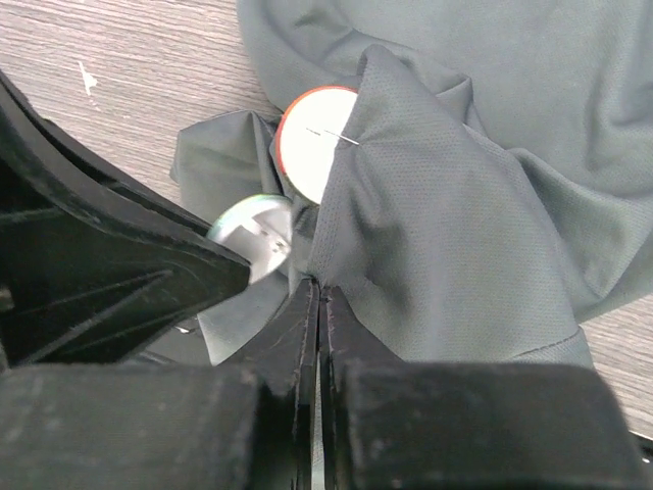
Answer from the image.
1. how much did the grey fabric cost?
i can't tell what the grey fabric cost from a photo.
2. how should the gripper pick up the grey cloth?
pinch a raised fold gently and lift slowly so the cloth doesn't snag or drag the round things next to it.
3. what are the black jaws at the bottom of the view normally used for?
they're normally used for gripping and picking things up.
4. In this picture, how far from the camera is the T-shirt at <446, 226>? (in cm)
15.7 cm
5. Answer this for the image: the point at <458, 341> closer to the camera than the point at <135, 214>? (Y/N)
N
